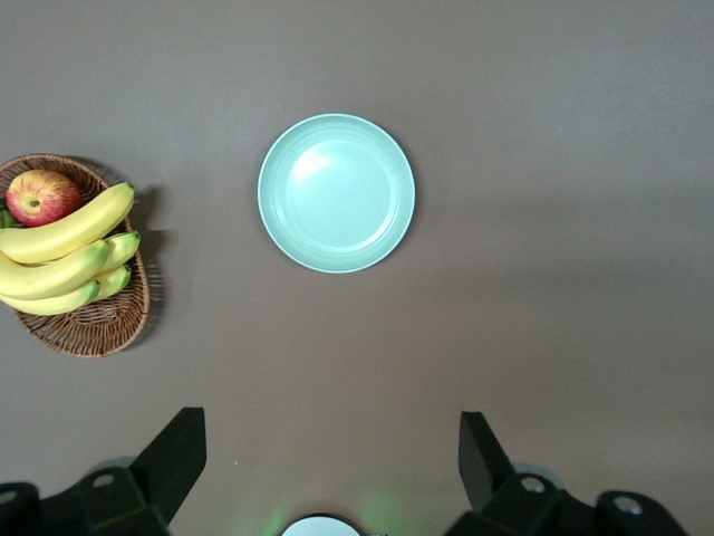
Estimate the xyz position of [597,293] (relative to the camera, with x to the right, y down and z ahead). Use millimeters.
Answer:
(323, 28, 586)

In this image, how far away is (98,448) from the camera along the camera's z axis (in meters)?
0.686

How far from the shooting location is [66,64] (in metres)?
0.541

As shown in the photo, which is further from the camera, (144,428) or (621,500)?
(144,428)

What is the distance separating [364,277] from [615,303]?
1.135 ft

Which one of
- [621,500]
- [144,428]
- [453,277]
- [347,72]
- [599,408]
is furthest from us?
[144,428]

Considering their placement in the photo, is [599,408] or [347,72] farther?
[599,408]

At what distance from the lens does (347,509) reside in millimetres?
693

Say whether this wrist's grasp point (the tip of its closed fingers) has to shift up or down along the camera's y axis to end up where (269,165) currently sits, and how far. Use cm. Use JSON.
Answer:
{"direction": "up", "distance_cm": 19.7}

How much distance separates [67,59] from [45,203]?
18.7cm

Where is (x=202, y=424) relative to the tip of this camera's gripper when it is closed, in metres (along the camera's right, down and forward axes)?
(-0.044, -0.010, -0.017)

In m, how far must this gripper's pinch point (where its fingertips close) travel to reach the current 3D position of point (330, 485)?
0.588

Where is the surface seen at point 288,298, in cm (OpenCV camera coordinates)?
(-10.1, 3.6, 60.7)

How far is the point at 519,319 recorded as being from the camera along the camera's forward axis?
60.0 centimetres

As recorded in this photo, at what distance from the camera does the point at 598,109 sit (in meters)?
0.529

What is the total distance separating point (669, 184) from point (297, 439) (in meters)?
0.627

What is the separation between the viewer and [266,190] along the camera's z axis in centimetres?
55.2

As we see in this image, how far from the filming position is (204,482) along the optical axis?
69.4 centimetres

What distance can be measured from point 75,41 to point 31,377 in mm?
489

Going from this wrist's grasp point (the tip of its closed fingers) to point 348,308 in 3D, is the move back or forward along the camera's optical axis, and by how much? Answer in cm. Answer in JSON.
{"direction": "forward", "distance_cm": 44.2}

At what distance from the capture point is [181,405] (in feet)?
2.165

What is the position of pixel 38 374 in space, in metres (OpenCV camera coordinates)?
(-0.494, 0.156, 0.657)

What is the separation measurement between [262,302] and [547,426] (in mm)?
456

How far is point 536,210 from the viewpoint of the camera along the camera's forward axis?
1.845ft

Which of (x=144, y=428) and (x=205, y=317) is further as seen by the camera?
(x=144, y=428)

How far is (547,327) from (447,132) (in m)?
0.300

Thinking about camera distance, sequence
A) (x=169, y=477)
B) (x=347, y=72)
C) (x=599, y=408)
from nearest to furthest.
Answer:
(x=169, y=477) → (x=347, y=72) → (x=599, y=408)
